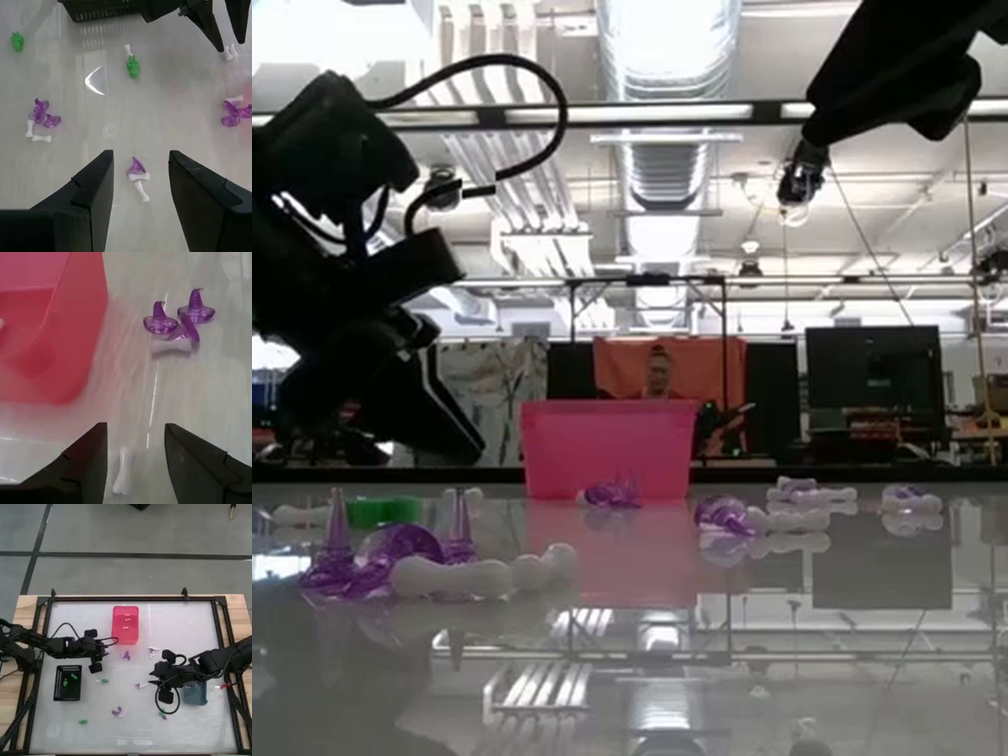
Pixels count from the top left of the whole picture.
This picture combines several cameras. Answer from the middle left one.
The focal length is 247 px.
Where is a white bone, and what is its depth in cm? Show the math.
Position in the image: (122, 471)
Endpoints: (121, 493), (126, 447)
Apparent size = sqrt((126 - 121)**2 + (493 - 447)**2) = 46 px
Actual size ~ 2.4 cm
Depth = focal length * actual size / apparent size = 247 * 2.4 / 46 = 12.9 cm
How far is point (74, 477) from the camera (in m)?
0.06
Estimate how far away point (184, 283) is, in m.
0.18
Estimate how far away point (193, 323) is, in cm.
16.4
